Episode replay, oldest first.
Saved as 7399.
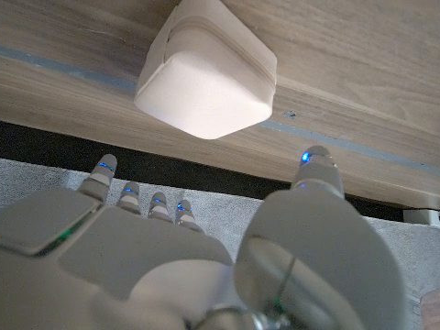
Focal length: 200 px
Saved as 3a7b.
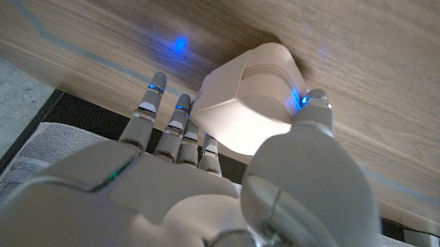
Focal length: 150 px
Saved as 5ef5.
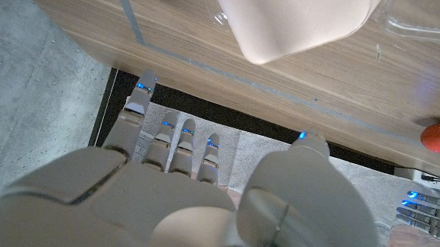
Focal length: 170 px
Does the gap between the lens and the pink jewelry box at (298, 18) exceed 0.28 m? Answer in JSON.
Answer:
{"estimate": false}
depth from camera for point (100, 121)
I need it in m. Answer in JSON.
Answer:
{"estimate_m": 0.57}
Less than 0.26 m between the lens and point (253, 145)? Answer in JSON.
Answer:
{"estimate": false}
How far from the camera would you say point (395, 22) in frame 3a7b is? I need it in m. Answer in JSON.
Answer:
{"estimate_m": 0.09}
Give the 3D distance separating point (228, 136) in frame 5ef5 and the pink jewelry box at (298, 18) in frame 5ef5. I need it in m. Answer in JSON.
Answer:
{"estimate_m": 0.49}
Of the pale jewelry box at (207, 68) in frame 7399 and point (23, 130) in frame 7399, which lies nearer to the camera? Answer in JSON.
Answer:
{"estimate": "pale jewelry box at (207, 68) in frame 7399"}
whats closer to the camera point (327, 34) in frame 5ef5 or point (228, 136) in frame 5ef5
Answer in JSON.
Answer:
{"estimate": "point (327, 34) in frame 5ef5"}
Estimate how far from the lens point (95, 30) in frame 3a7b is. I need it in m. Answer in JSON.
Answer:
{"estimate_m": 0.18}
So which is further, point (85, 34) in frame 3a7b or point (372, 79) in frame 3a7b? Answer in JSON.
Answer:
{"estimate": "point (85, 34) in frame 3a7b"}
